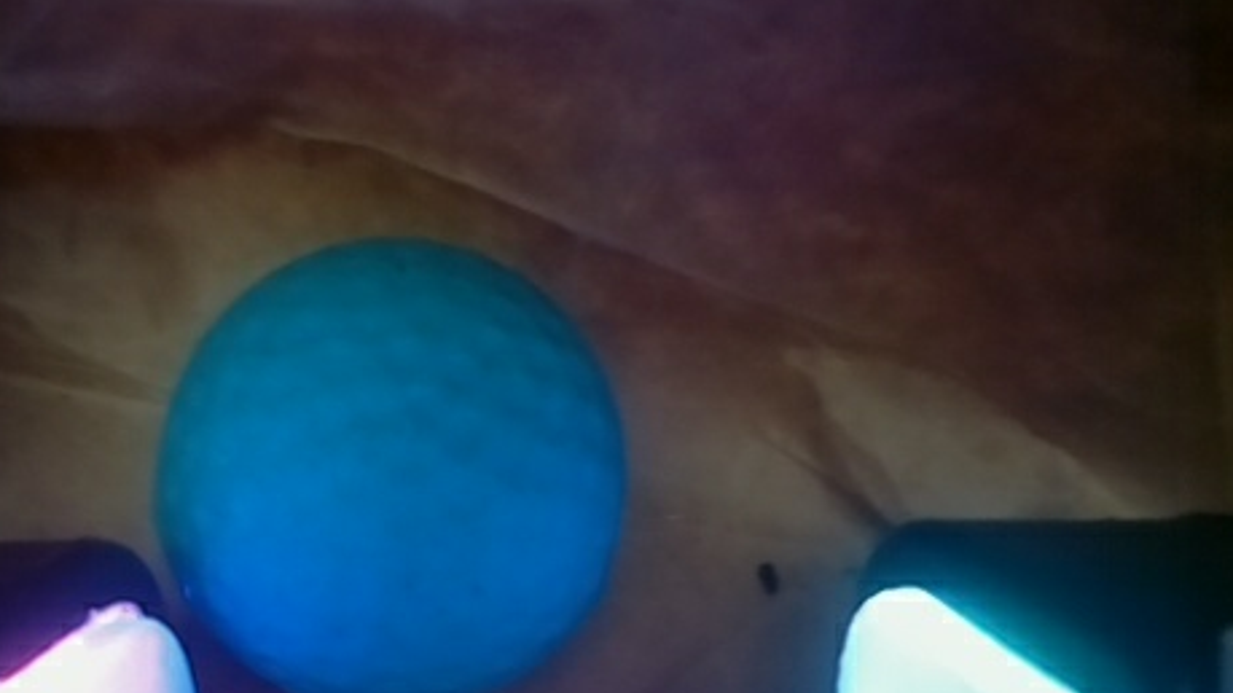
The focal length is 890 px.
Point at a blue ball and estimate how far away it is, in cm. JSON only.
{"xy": [393, 455], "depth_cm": 6.7}
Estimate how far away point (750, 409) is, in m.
0.100
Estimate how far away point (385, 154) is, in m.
0.094
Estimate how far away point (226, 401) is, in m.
0.071
